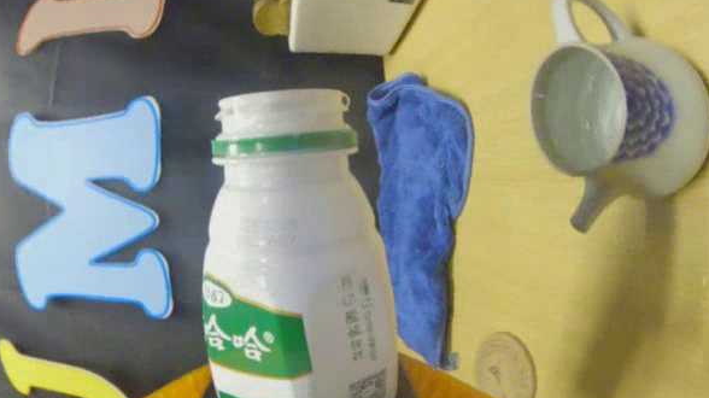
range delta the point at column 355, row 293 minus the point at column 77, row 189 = -0.411 metres
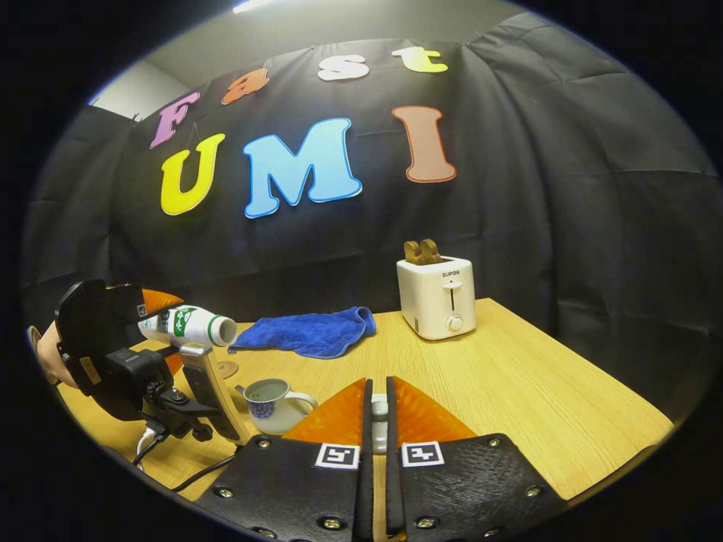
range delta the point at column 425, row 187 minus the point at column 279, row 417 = 0.434 metres
